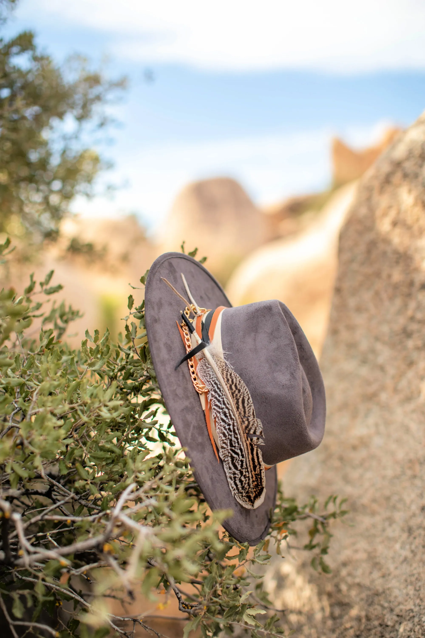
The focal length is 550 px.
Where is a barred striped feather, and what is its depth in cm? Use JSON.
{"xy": [235, 432], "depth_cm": 65.4}
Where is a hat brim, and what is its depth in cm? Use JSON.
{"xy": [188, 395], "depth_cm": 63.9}
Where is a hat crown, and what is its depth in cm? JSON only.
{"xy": [277, 376], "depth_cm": 66.2}
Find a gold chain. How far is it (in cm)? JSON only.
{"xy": [189, 348], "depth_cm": 66.7}
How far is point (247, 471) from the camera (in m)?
0.668
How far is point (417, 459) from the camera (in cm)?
89.4
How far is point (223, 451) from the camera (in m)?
0.655
